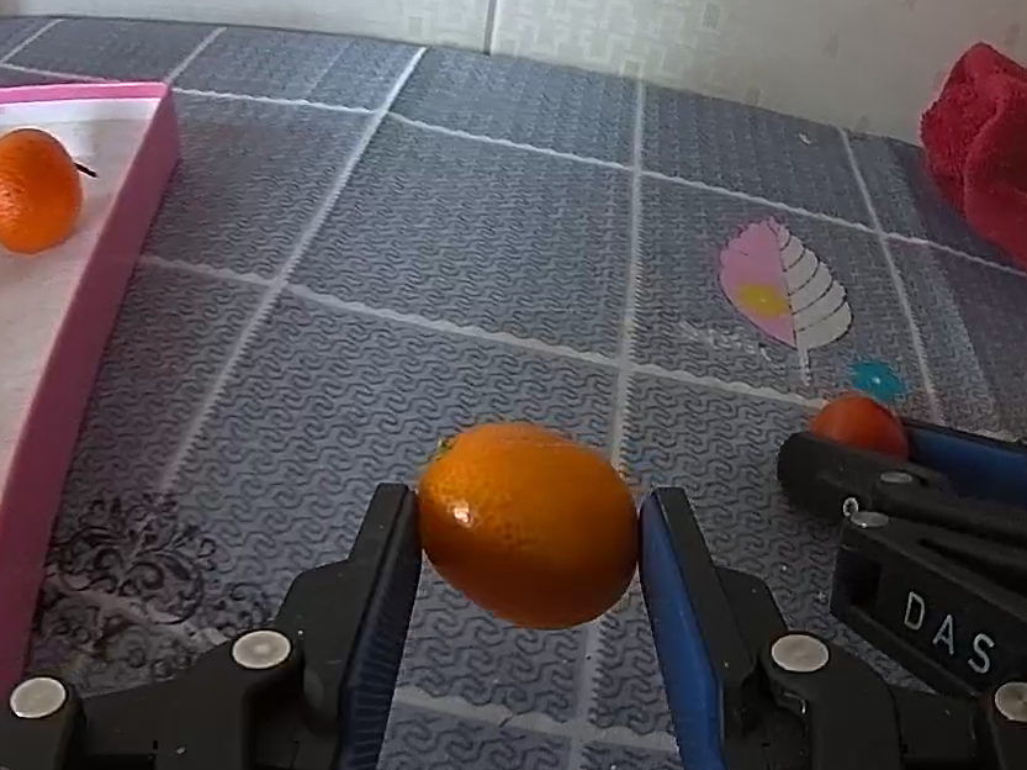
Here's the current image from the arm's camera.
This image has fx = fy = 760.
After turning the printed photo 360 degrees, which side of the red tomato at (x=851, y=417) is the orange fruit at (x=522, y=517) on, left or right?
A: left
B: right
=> A: left
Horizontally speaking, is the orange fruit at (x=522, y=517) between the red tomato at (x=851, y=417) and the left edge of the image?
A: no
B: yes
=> B: yes
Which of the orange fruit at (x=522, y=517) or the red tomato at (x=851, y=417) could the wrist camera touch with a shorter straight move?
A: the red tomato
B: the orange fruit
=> B: the orange fruit
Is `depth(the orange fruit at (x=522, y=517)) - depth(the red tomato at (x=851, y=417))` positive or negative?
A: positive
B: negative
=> B: negative
